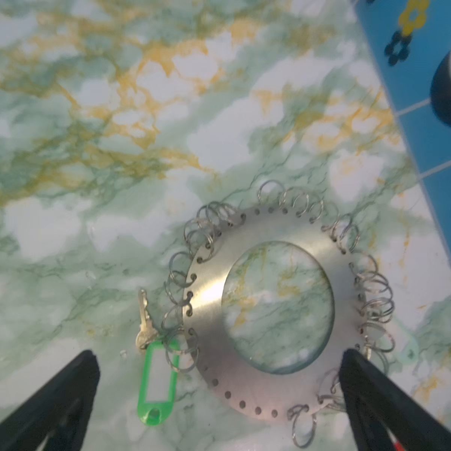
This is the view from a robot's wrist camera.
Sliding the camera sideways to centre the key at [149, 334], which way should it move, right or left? left
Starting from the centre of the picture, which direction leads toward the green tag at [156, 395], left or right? left
